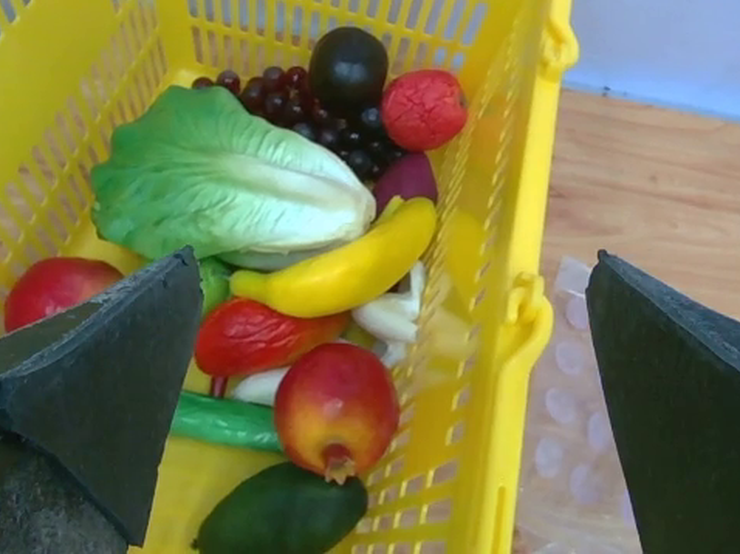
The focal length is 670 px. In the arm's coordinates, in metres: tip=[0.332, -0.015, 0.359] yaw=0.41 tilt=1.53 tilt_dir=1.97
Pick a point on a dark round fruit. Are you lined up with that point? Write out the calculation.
Dark round fruit: at (349, 58)
Where the gripper would land if lowered vertically: (317, 516)
Error right in the picture ≈ -0.003 m
Error up in the picture ≈ 0.307 m
Picture right, in the arm's axes = (cos(yaw), sin(yaw)) = (cos(0.41), sin(0.41)) = (0.917, 0.399)
Picture up, in the arm's axes = (-sin(yaw), cos(yaw)) = (-0.399, 0.917)
Move = error right × picture right + error up × picture up = -0.003 × (0.917, 0.399) + 0.307 × (-0.399, 0.917) = (-0.125, 0.280) m
Goal = tip + move = (0.332, -0.015) + (-0.125, 0.280) = (0.207, 0.265) m
Length of the move = √((-0.125)² + 0.280²) = 0.307 m
Lined up (within 0.02 m)? 0.307 ≥ 0.02, so no
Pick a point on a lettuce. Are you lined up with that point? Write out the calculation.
Lettuce: at (212, 183)
Where the gripper would land if lowered vertically: (317, 516)
Error right in the picture ≈ -0.081 m
Error up in the picture ≈ 0.170 m
Picture right, in the arm's axes = (cos(yaw), sin(yaw)) = (cos(0.41), sin(0.41)) = (0.917, 0.399)
Picture up, in the arm's axes = (-sin(yaw), cos(yaw)) = (-0.399, 0.917)
Move = error right × picture right + error up × picture up = -0.081 × (0.917, 0.399) + 0.170 × (-0.399, 0.917) = (-0.142, 0.124) m
Goal = tip + move = (0.332, -0.015) + (-0.142, 0.124) = (0.190, 0.109) m
Length of the move = √((-0.142)² + 0.124²) = 0.189 m
Lined up (within 0.02 m)? 0.189 ≥ 0.02, so no
